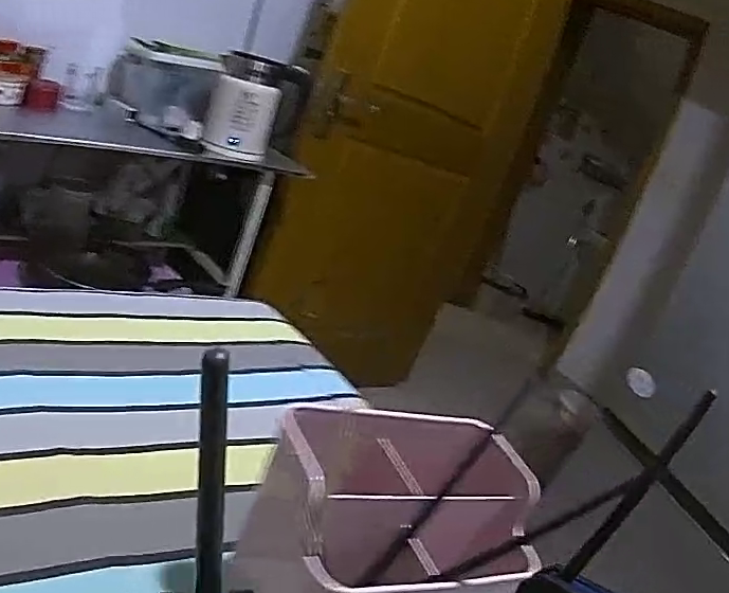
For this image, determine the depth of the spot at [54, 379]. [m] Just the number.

0.48

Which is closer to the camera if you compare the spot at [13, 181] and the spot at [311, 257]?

spot at [13, 181]

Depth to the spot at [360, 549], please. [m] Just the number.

0.31

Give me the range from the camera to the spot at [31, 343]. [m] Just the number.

0.51

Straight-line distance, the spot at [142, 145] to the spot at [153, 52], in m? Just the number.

0.30

